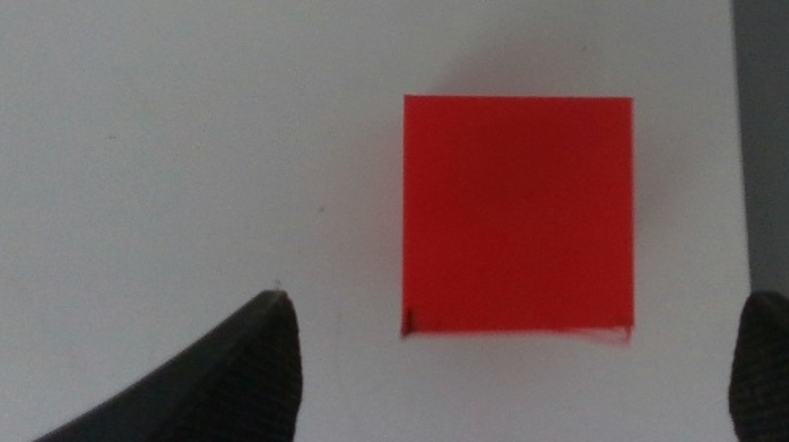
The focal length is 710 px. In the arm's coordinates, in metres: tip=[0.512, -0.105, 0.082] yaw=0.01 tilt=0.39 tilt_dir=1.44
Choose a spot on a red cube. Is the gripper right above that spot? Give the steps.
Red cube: pixel (520, 213)
Where the gripper would land: (498, 307)
Gap right in the picture ≈ 0.004 m
Gap up in the picture ≈ 0.020 m
Picture right, in the arm's axes = (cos(yaw), sin(yaw)) = (cos(0.01), sin(0.01)) = (1.000, 0.010)
Picture up, in the arm's axes = (-sin(yaw), cos(yaw)) = (-0.010, 1.000)
Move = gap right × picture right + gap up × picture up = 0.004 × (1.000, 0.010) + 0.020 × (-0.010, 1.000) = (0.004, 0.020) m
New position = tip + move = (0.512, -0.105) + (0.004, 0.020) = (0.516, -0.085) m
Length of the move = √(0.004² + 0.020²) = 0.02040 m
Lined up (within 0.02 m)? 0.02040 ≥ 0.02, so no
